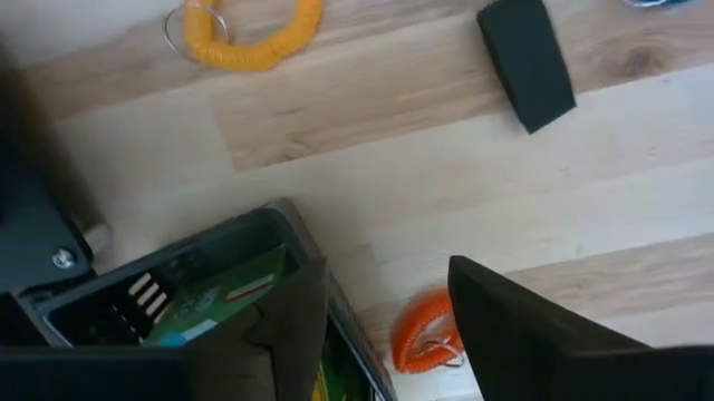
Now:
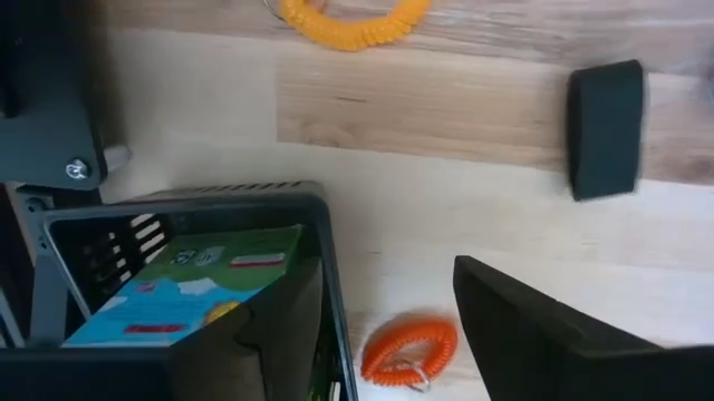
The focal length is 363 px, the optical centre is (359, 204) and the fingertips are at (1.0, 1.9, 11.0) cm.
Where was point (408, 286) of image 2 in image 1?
[411, 266]
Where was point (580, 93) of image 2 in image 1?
[488, 32]
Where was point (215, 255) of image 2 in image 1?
[213, 296]
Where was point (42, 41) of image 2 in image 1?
out of view
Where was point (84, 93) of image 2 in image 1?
[47, 186]
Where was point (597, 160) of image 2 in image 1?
[530, 88]
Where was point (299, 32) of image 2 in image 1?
[218, 68]
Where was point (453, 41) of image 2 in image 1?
[360, 26]
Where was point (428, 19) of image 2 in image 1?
[330, 14]
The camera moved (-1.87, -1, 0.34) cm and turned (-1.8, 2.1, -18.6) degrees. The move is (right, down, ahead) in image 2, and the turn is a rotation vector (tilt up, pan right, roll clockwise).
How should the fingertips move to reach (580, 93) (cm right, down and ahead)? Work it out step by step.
In image 1: (488, 32)
Lens distortion: small
Without the rotation = (488, 32) rotated by (1.8, -2.1, 18.6) degrees = (525, 69)
Parallax in x = 525 - 580 = -55 px
Pixels from centre = 525 - 359 = 166 px
Depth = (focal length * move right - pixels from centre * move ahead) / parallax = (363 * (-1.87) - 166 * 0.34) / (-55) = (-678.81 - 56.44) / (-55) = -735.25 / (-55) = 13.4 cm
Right of the camera ~ 8.3 cm
Down from the camera ~ -4.2 cm
Offset = (right, down, depth) - fingertips = (8.3, -4.2, 13.4) - (1.0, 1.9, 11.0) = (7.3, -6.1, 2.4) cm
Between the fingers? no
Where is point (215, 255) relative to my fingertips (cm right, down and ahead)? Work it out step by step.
In image 1: (213, 296)
Lens distortion: small
Without the rotation = (213, 296) rotated by (1.8, -2.1, 18.6) degrees = (178, 232)
Parallax in x = 178 - 215 = -37 px
Pixels from centre = 178 - 359 = -181 px
Depth = (focal length * move right - pixels from centre * move ahead) / parallax = (363 * (-1.87) - (-181) * 0.34) / (-37) = (-678.81 - (-61.54)) / (-37) = -617.27 / (-37) = 16.7 cm
Right of the camera = (x - centre x) * depth / focal length = (215 - 359) * 16.7 / 363 = -6.6 cm
Down from the camera = (y - centre y) * depth / focal length = (255 - 204) * 16.7 / 363 = 2.3 cm
Offset = (right, down, depth) - fingertips = (-6.6, 2.3, 16.7) - (1.0, 1.9, 11.0) = (-7.6, 0.4, 5.7) cm
Between the fingers? no
